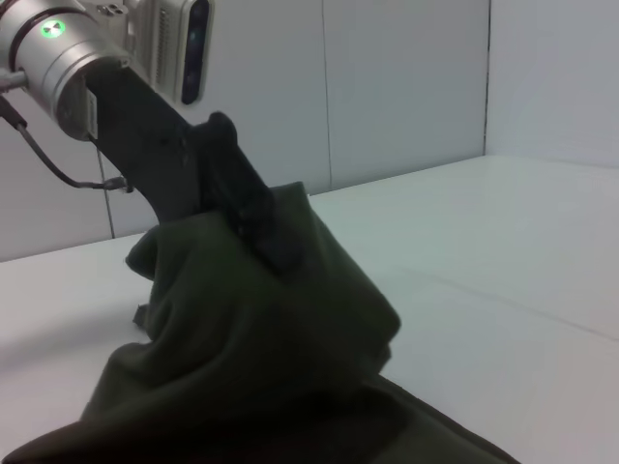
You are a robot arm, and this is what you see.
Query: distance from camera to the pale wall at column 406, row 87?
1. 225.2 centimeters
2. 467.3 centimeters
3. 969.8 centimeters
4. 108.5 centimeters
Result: 4. 108.5 centimeters
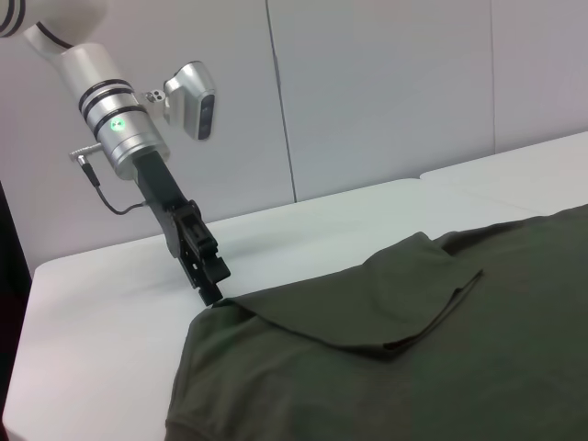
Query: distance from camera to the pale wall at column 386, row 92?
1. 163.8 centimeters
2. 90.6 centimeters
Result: 2. 90.6 centimeters
